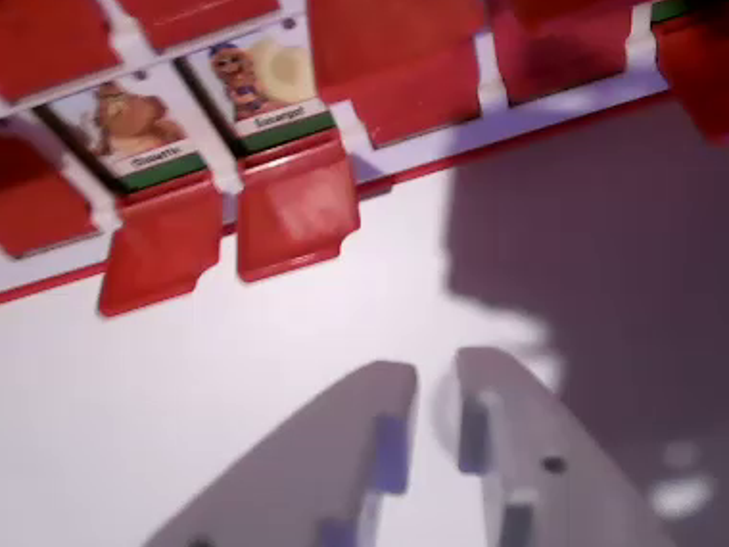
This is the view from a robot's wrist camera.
**Question:** Work out how far point [102, 436] is from point [162, 269]. [cm]
**Answer:** Estimated: 7.9 centimetres.

**Question:** Who is nearer to the camera, point [144, 532] or point [701, 306]?
**Answer:** Point [701, 306] is nearer the lens.

**Question:** Range to point [102, 436] in cm?
**Answer:** Its depth is about 19.5 centimetres.

**Question:** Need depth of point [662, 394] from the camera. [cm]
**Answer:** It's 17.3 centimetres away.

**Question:** Compared with point [162, 269], is point [56, 440] farther from the camera?
**Answer:** yes

